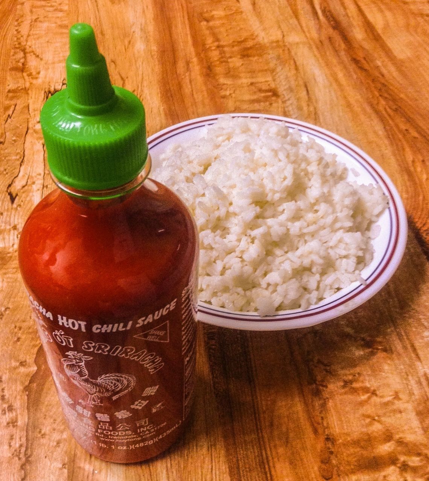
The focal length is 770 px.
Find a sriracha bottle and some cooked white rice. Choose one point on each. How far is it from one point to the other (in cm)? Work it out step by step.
Sriracha bottle: at (110, 269), depth ≈ 32.1 cm
Cooked white rice: at (271, 215), depth ≈ 48.4 cm
Gap in the image plane ≈ 8.4 cm
Depth gap = 48.4 - 32.1 = 16.3 cm
Distance = √(gap in the image plane² + depth gap²) = √(8.4² + 16.3²) = 18.3 cm
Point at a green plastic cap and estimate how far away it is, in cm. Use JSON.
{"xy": [93, 123], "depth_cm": 29.7}
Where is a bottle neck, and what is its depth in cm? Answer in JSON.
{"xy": [107, 192], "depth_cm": 31.4}
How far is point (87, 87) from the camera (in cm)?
29.1
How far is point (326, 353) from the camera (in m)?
0.466
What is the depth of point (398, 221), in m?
0.493
